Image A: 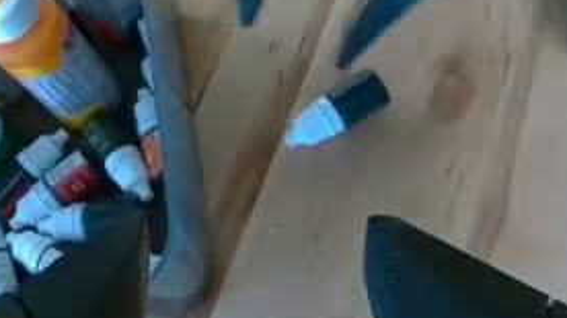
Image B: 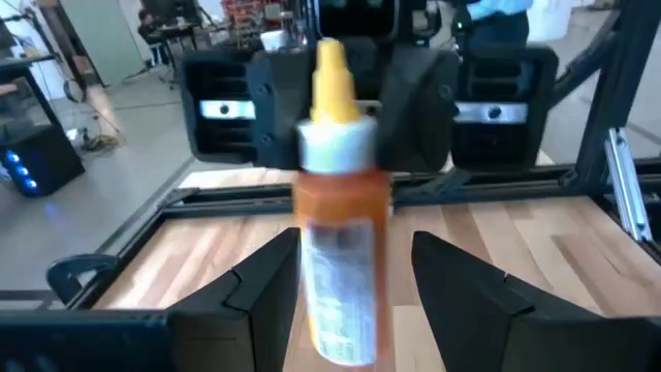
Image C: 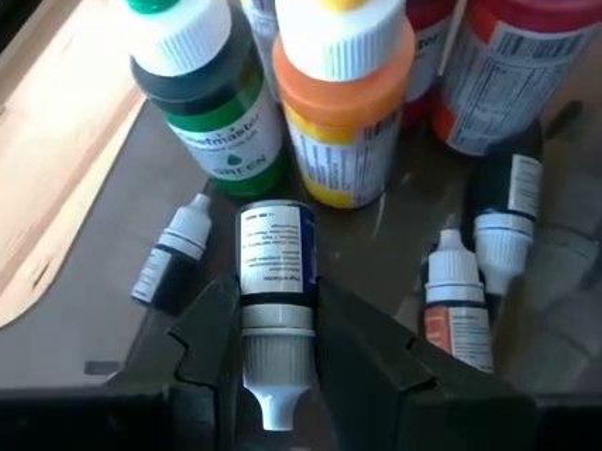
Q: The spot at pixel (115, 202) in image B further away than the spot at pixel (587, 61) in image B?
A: Yes
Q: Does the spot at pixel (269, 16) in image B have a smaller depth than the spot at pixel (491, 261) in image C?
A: No
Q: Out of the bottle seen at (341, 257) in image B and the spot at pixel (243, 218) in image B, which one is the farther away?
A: spot at pixel (243, 218) in image B
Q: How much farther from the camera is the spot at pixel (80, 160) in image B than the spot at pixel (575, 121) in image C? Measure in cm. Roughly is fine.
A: 287
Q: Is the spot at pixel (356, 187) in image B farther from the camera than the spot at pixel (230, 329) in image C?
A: Yes
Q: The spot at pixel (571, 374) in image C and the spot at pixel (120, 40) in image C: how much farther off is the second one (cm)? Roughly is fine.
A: 7
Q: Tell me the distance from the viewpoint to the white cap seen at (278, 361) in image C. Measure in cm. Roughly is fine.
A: 9
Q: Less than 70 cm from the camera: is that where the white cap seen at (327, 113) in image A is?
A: Yes
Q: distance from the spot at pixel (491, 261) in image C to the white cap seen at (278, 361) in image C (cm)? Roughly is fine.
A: 9
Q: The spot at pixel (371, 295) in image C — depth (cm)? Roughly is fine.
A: 17
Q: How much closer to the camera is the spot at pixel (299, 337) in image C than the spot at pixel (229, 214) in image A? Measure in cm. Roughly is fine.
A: 20
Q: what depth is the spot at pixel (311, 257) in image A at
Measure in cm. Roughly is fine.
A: 29
